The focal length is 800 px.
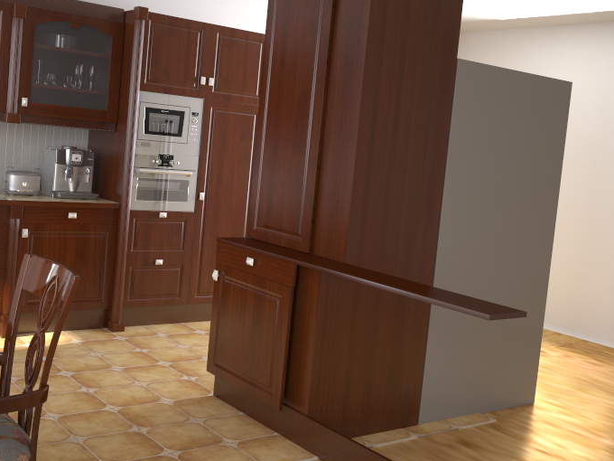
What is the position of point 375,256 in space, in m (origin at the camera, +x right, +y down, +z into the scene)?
(0.30, 0.11, 3.55)

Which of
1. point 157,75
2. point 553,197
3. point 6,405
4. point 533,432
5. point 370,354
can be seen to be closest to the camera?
point 6,405

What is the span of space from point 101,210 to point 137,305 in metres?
0.69

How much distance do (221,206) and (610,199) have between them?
2974mm

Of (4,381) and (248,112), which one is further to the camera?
(248,112)

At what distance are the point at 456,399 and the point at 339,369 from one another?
830mm

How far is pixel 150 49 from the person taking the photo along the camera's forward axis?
197 inches

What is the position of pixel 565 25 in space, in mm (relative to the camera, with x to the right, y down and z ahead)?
(2089, -1653, 6436)

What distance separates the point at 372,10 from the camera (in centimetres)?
334

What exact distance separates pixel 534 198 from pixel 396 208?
996mm

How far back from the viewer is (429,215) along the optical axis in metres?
3.72

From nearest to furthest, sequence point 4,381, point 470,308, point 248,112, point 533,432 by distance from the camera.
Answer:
point 4,381
point 470,308
point 533,432
point 248,112

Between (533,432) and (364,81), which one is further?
(533,432)

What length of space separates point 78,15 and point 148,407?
247 cm

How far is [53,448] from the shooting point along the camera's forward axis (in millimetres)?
3168

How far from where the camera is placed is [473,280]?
3.99 meters

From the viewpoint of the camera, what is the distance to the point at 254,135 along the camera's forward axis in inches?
220

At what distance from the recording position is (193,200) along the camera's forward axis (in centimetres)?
536

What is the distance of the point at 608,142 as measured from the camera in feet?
20.2

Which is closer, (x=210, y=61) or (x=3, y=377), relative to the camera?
(x=3, y=377)

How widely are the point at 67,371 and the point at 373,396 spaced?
1622 mm

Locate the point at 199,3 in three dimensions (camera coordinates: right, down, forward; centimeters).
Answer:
(-79, -167, 581)

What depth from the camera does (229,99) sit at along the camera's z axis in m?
5.42
